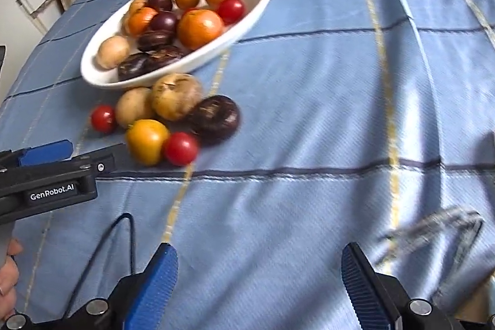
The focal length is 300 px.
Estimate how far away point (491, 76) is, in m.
0.205
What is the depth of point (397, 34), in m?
0.247
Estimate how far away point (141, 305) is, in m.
0.080
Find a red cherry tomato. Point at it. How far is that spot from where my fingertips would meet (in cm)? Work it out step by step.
Where the fingertips would meet: pixel (263, 253), depth ≈ 12.9 cm
Red cherry tomato: pixel (181, 149), depth ≈ 22.2 cm
Forward = object depth - fingertip depth = 22.2 - 12.9 = 9.3 cm
Right of the fingertips ≈ -6.1 cm
Down from the fingertips ≈ -5.3 cm
Straight-line distance = sqrt(forward^2 + right^2 + down^2) = sqrt(9.3^2 + (-6.1)^2 + (-5.3)^2) = 12.3 cm
